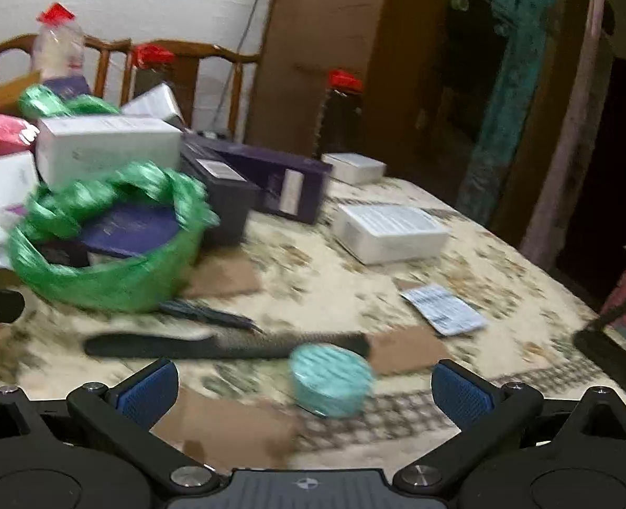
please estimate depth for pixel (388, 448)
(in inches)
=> The range from the camera to pixel (388, 448) is 6.8 inches.
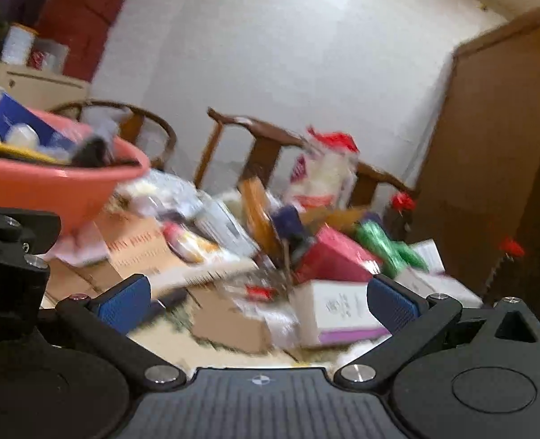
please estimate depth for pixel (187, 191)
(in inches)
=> The range from the camera to pixel (187, 191) is 26.7 inches.
